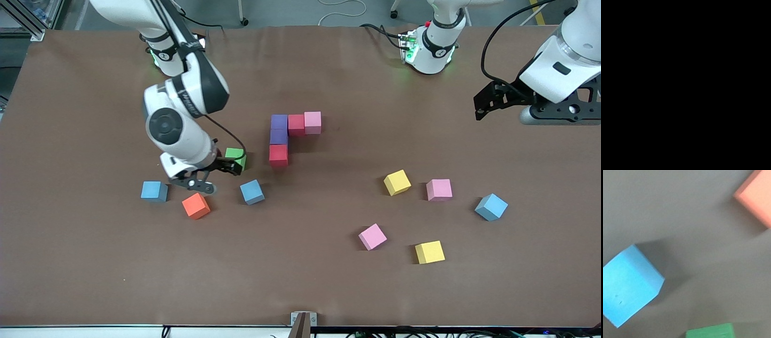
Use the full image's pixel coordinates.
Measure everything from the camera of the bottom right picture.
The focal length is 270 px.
- depth at the spot at pixel <615, 303> (metres): 0.29
- depth at the spot at pixel <649, 262> (metres): 0.34
- depth at the spot at pixel <615, 296> (metres): 0.29
- depth at the spot at pixel <679, 175> (metres): 0.32
- depth at the spot at pixel <716, 240> (metres): 0.33
- depth at the spot at pixel <636, 245> (metres): 0.34
- Distance (the spot at pixel <716, 240>, the spot at pixel <679, 175>) (metres): 0.09
